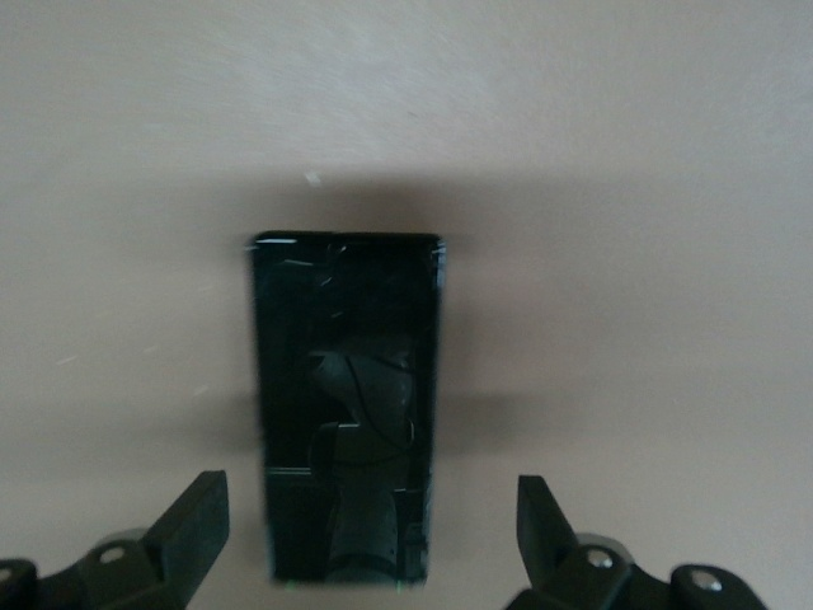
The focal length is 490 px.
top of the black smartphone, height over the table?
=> approximately 2.2 centimetres
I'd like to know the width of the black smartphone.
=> approximately 6.4 centimetres
